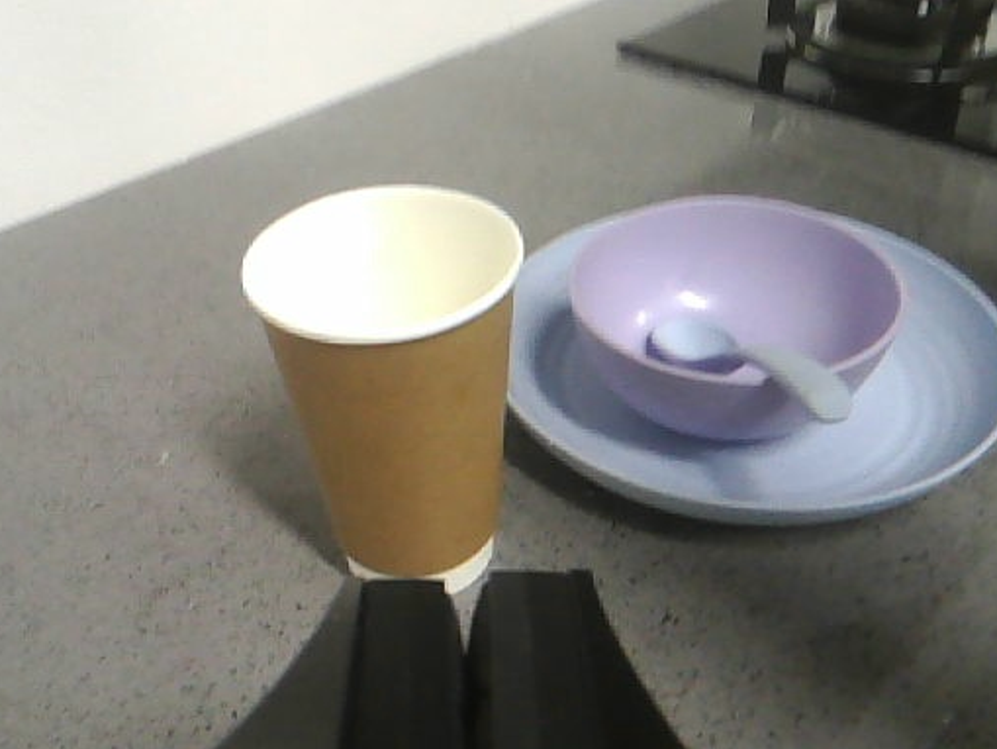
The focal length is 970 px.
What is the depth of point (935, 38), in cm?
67.3
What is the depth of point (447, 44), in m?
0.798
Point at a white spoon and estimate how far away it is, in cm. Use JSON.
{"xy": [686, 340], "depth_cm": 44.1}
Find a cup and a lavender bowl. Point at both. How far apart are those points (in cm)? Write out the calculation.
Cup: pixel (380, 285), depth ≈ 34.6 cm
Lavender bowl: pixel (768, 269), depth ≈ 45.2 cm
Offset across the image ≈ 17.2 cm
Depth offset = 45.2 - 34.6 = 10.6 cm
Distance = √(offset across the image² + depth offset²) = √(17.2² + 10.6²) = 20.2 cm
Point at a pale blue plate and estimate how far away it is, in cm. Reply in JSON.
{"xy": [939, 402], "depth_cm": 40.7}
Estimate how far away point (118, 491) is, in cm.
41.9
